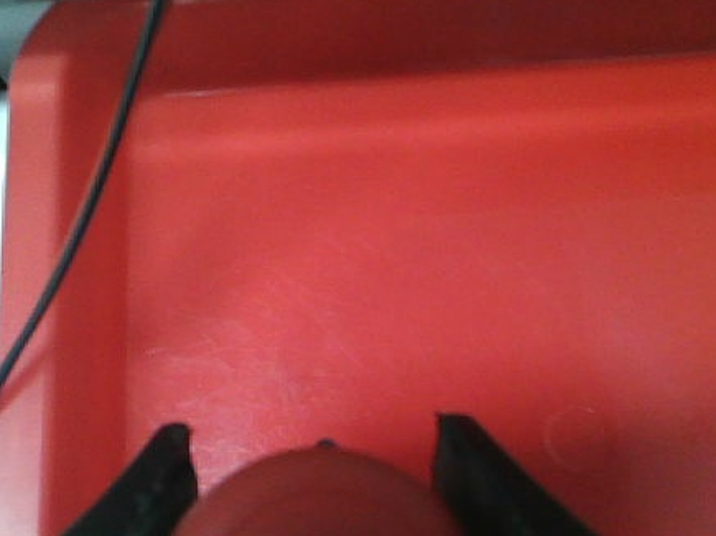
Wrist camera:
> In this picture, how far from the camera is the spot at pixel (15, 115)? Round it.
about 8 in
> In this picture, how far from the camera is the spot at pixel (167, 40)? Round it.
about 8 in
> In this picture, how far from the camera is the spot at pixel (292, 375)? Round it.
about 8 in
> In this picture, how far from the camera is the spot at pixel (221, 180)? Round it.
about 9 in
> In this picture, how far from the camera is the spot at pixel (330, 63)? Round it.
about 9 in
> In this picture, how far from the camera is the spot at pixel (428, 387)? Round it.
about 8 in
